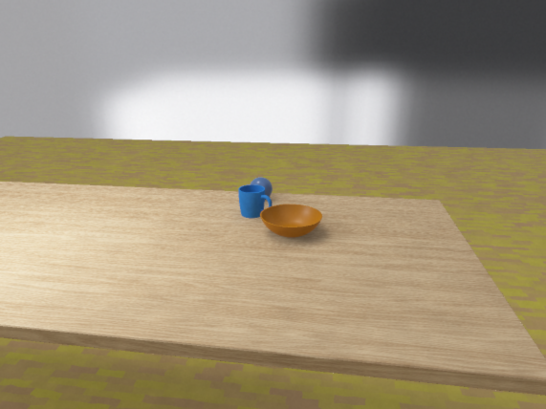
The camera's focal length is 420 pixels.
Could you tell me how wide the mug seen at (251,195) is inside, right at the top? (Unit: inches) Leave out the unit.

2.6

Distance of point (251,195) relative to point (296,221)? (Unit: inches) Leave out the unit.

5.5

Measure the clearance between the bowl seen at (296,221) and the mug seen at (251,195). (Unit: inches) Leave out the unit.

0.4

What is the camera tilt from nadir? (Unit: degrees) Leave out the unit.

69

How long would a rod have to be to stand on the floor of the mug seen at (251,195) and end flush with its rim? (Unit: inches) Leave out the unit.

2.7

